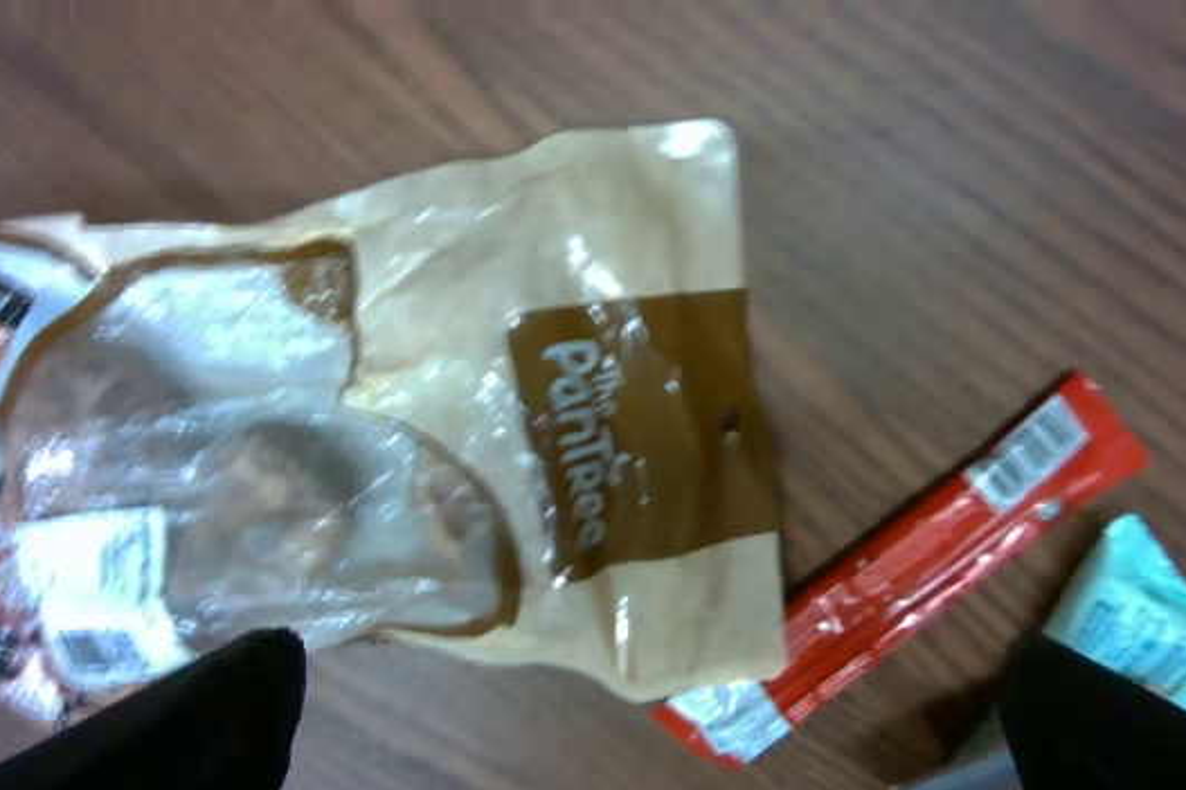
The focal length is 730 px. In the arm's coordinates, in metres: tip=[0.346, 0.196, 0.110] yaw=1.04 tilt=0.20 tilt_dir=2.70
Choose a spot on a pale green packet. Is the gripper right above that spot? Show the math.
Pale green packet: at (1137, 617)
Where the gripper would land: (666, 450)
Offset right in the image ≈ 0.122 m
Offset up in the image ≈ -0.041 m
Image right, in the arm's axes = (cos(yaw), sin(yaw)) = (cos(1.04), sin(1.04)) = (0.506, 0.862)
Image up, in the arm's axes = (-sin(yaw), cos(yaw)) = (-0.862, 0.506)
Move = offset right · image right + offset up · image up = 0.122 · (0.506, 0.862) + (-0.041) · (-0.862, 0.506) = (0.097, 0.084) m
Goal = tip + move = (0.346, 0.196) + (0.097, 0.084) = (0.443, 0.280) m
Length of the move = √(0.097² + 0.084²) = 0.128 m
Lined up (within 0.02 m)? 0.128 ≥ 0.02, so no
